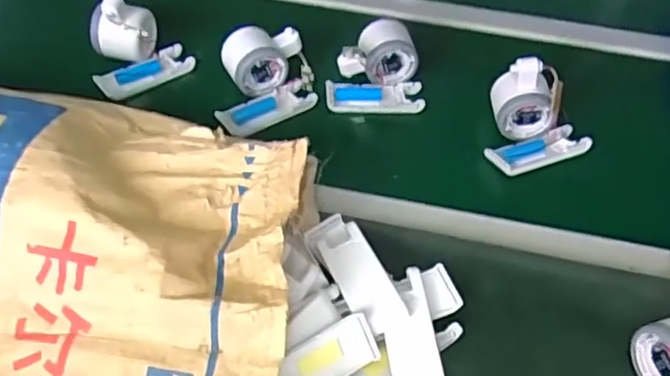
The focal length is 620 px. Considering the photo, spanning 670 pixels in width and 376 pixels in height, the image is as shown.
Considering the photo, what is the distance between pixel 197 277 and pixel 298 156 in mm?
123

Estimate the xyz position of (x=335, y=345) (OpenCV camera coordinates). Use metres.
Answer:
(0.000, 0.117, 0.461)

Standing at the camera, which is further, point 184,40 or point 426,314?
point 184,40

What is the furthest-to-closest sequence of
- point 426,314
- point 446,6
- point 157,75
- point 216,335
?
point 446,6 > point 157,75 > point 426,314 > point 216,335

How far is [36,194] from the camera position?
0.45 metres

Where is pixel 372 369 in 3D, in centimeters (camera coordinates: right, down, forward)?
(2.8, 13.6, 46.5)

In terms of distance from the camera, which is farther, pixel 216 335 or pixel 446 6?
pixel 446 6

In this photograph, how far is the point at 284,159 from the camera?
49.3 cm

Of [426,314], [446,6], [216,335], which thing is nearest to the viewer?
[216,335]

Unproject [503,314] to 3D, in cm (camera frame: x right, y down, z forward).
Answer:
(13.6, 10.2, 50.1)

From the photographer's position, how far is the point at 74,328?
437 mm

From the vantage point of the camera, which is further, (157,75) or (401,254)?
(157,75)

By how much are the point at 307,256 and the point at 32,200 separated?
0.21 meters

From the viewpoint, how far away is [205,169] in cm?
51.0

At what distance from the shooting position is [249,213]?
1.598 ft

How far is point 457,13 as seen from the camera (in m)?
0.79

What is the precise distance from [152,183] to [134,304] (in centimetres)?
11.0

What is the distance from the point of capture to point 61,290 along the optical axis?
0.44m

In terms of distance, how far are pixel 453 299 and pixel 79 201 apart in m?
0.29

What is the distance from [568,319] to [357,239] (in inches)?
7.15

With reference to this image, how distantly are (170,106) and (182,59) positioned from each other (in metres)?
0.06

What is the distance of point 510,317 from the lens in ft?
1.64

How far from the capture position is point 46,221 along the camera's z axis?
0.44 metres
